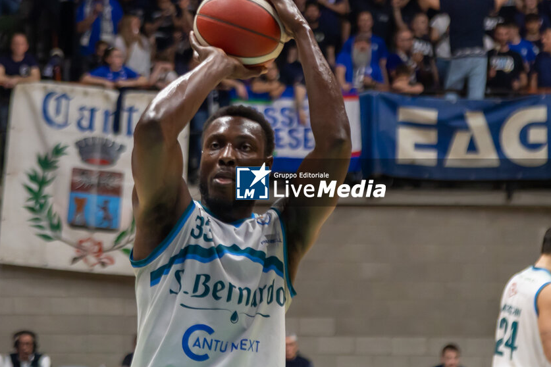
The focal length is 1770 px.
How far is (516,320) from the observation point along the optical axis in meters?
10.5

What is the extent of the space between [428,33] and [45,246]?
5.18 metres

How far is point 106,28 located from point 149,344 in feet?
51.1

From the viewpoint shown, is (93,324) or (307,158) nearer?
(307,158)

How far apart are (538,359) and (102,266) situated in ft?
29.3

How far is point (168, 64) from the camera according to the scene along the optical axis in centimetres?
1923

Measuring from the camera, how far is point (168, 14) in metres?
20.3

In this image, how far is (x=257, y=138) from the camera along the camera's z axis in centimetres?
541

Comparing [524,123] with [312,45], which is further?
[524,123]

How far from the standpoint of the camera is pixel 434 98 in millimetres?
18821

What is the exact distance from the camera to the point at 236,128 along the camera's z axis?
538 centimetres

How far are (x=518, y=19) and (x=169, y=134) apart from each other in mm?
16711

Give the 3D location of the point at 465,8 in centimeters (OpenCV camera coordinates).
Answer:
(214, -198, 1997)

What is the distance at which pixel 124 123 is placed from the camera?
61.3ft

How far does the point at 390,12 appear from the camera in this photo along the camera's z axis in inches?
829

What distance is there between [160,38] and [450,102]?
358cm

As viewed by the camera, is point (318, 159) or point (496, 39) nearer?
point (318, 159)

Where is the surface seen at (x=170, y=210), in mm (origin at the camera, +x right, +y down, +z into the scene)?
(-300, 76, 5082)

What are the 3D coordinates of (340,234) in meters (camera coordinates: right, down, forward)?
(0.70, 0.55, 19.12)

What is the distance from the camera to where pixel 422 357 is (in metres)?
18.9

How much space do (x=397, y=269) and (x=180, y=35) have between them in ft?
11.9
